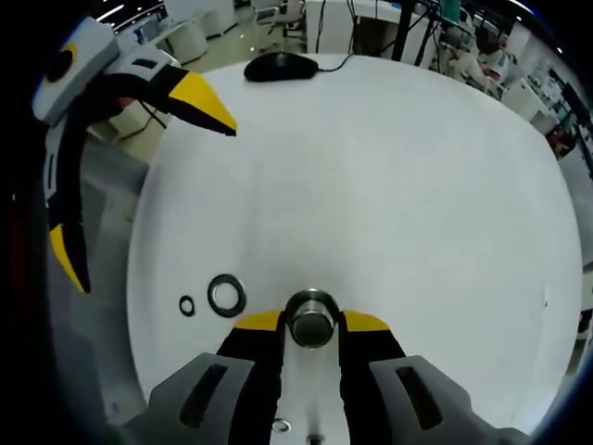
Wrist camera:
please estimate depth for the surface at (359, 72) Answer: 23.0 cm.
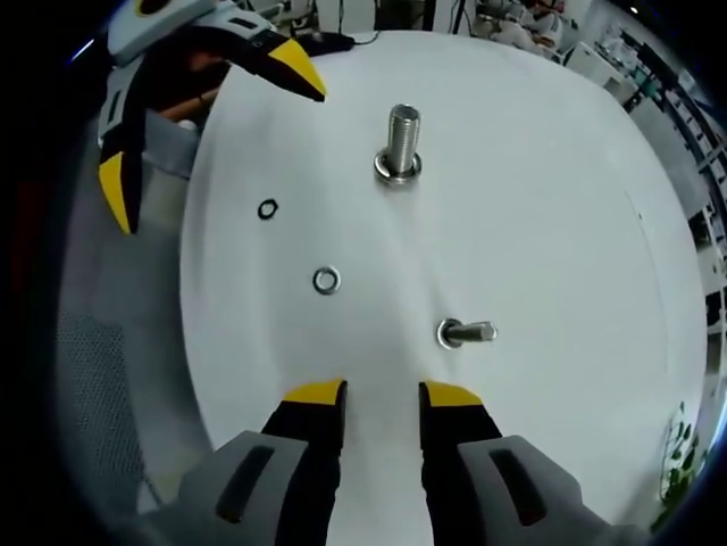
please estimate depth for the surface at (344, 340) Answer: 15.3 cm.
